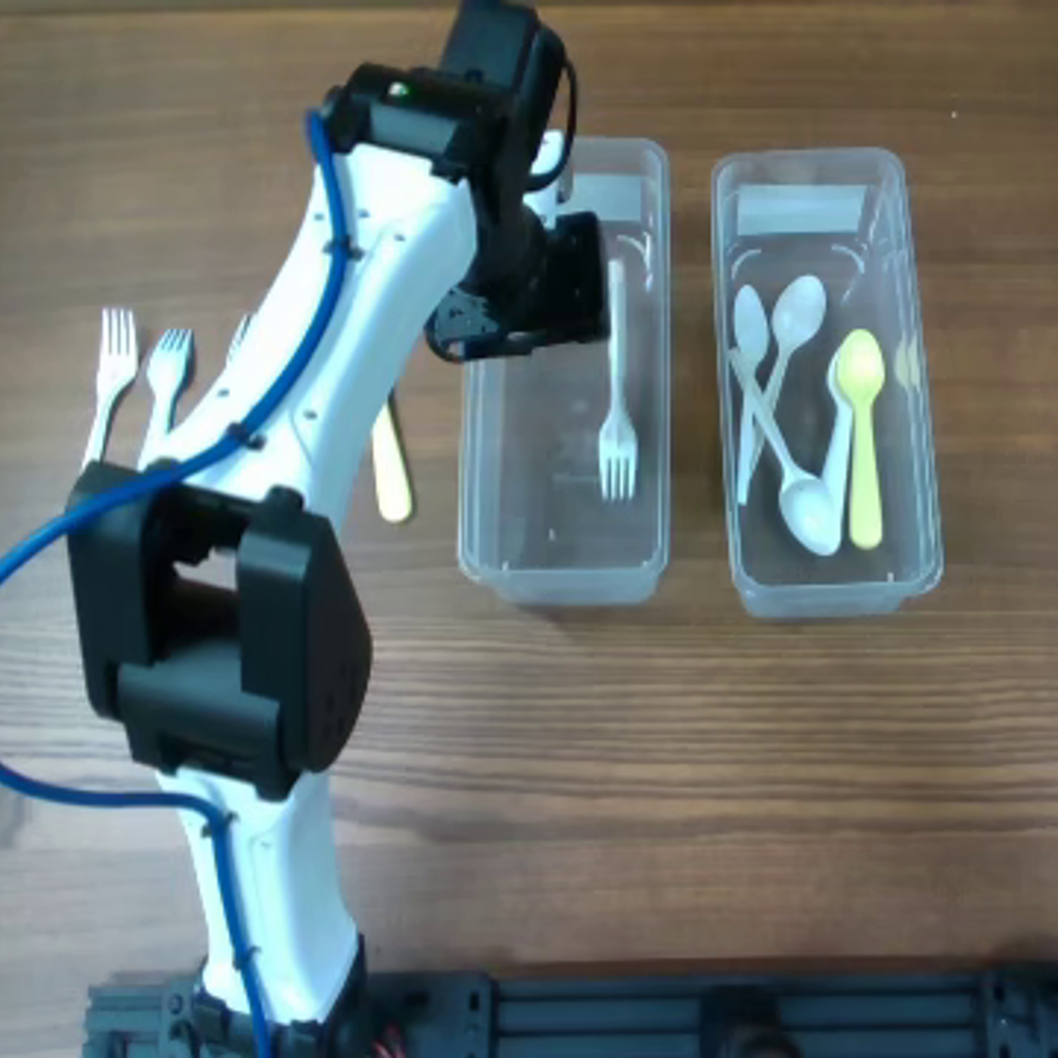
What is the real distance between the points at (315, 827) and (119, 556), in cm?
19.1
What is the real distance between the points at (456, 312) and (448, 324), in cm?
0.8
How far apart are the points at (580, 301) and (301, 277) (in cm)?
23.6
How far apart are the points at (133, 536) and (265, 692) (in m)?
0.074
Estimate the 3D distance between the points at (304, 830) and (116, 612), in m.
0.154
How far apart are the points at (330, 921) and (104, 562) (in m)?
0.266
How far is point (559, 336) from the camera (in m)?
0.761
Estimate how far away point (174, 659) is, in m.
0.508
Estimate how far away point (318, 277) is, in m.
0.530
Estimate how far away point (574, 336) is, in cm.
76.5
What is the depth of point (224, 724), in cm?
50.9
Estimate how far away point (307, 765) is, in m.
0.512
